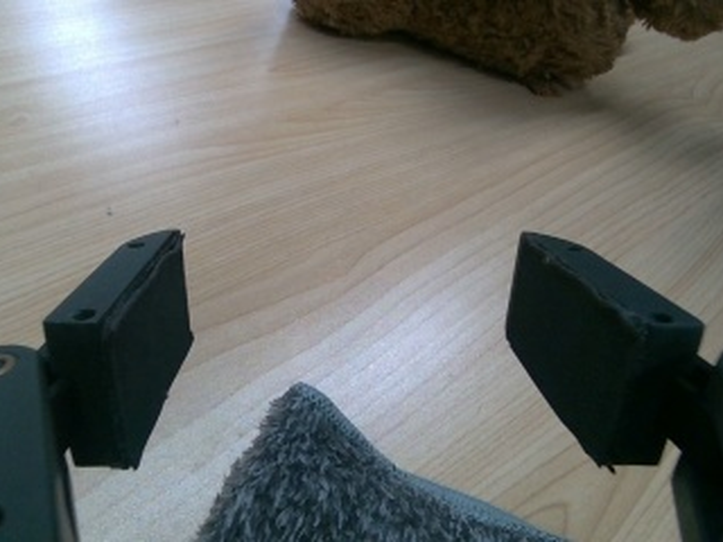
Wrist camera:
The estimated depth of the spot at pixel (389, 105) from the camera is 32.8 centimetres.
The estimated depth of the spot at pixel (222, 409) from the camera is 17.5 centimetres.
The estimated depth of the spot at pixel (401, 168) from the camera is 28.6 centimetres.
The estimated depth of the spot at pixel (642, 35) from the camera is 48.8 centimetres.
The estimated depth of the spot at pixel (378, 118) from the camera is 31.5 centimetres.
